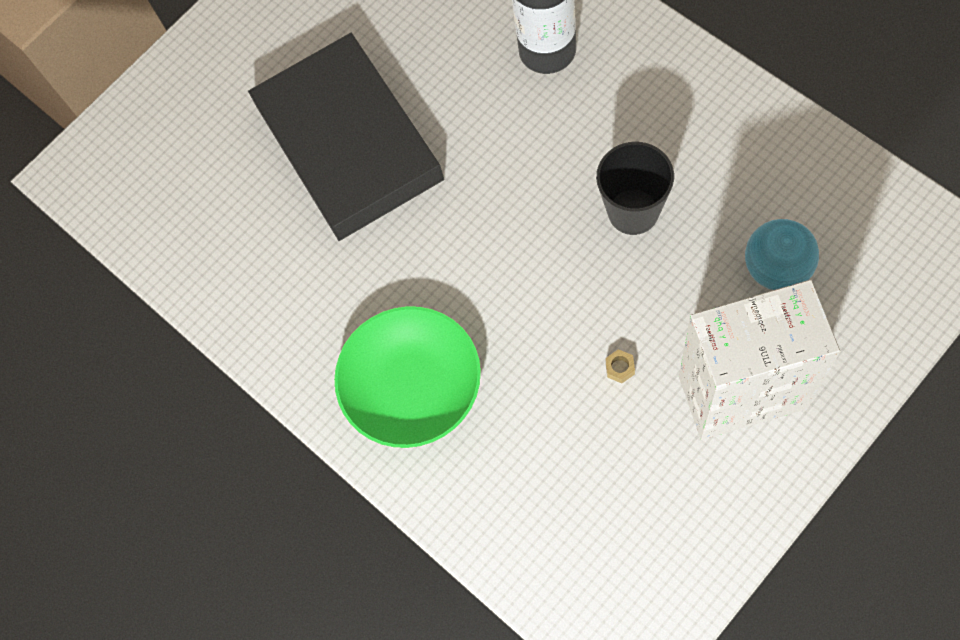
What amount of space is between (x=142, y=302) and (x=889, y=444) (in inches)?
50.73

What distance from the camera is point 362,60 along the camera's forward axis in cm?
123.7

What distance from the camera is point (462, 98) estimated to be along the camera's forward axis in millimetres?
1250

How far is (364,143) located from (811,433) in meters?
0.510

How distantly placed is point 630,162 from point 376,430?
0.348 meters

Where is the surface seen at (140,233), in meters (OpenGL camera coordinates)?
(-0.345, 0.088, -1.234)

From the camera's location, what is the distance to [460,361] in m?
1.142

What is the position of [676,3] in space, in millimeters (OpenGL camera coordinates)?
(364, 586, -2249)

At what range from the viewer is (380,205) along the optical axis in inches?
46.94

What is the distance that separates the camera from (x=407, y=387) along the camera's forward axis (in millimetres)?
1147

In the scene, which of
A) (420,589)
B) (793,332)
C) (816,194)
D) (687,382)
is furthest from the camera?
(420,589)

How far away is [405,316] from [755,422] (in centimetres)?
33.8

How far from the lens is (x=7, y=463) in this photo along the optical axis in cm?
207.4

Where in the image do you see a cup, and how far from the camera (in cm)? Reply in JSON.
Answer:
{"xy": [634, 185], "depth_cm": 118.6}

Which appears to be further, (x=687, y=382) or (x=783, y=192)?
(x=783, y=192)

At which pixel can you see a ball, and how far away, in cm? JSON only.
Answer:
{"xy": [781, 254], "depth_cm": 109.1}

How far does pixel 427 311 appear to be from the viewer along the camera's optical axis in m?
1.142

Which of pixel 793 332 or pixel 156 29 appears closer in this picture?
pixel 793 332

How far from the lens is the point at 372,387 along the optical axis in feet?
3.772
